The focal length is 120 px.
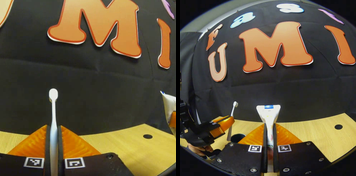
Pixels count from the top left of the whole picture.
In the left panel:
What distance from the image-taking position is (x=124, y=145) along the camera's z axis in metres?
0.434

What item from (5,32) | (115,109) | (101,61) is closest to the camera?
(5,32)

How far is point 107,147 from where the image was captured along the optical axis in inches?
16.47

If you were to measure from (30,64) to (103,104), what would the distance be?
12.92 inches

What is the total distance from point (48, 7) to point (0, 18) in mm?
175

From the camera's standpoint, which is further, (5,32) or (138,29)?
(138,29)

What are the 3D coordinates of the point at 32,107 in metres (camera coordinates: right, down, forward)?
(-0.184, 0.079, 0.354)

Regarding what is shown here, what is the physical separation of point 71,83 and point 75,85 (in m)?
0.016

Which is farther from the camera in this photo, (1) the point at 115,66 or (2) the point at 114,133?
(2) the point at 114,133

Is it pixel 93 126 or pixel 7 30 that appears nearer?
pixel 7 30

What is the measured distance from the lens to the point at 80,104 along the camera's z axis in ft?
1.387

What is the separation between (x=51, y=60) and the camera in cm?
33.9

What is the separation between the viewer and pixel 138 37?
1.531ft

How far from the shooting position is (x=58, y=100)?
1.263ft

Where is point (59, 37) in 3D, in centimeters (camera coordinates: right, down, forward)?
(-8.2, -18.3, 32.4)

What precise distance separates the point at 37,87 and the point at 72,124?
0.721 ft

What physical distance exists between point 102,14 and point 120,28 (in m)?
0.095

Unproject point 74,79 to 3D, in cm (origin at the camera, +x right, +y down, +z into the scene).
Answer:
(-4.6, -3.2, 38.7)

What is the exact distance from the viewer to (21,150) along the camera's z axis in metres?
0.071

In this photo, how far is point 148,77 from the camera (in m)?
0.531

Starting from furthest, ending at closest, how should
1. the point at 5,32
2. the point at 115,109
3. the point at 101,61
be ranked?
the point at 115,109, the point at 101,61, the point at 5,32

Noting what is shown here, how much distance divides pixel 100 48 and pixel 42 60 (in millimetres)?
213

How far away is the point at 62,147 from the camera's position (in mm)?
87
